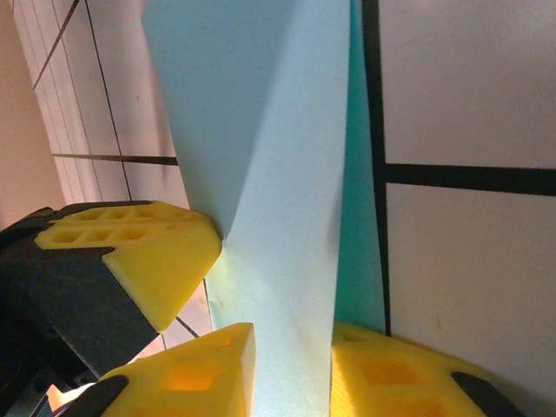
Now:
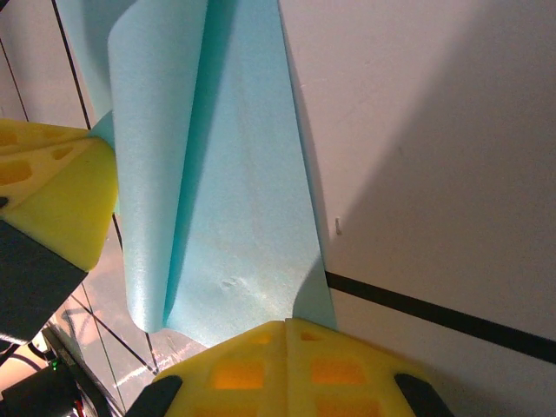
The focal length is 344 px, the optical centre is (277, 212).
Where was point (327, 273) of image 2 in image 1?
moved
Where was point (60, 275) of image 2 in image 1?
on the gripper
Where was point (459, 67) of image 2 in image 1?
out of view
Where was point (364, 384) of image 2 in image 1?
on the gripper
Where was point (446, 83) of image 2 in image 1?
out of view
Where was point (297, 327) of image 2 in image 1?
on the gripper
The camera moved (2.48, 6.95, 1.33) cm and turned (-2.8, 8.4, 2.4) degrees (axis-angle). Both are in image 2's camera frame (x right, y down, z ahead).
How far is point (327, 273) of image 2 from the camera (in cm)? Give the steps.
Match in image 1: it moved, so can't triangulate
Depth by eye: about 7.8 cm
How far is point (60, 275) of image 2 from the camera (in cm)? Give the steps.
Match in image 1: it moves with the camera, so can't triangulate
Depth by eye: about 10.4 cm
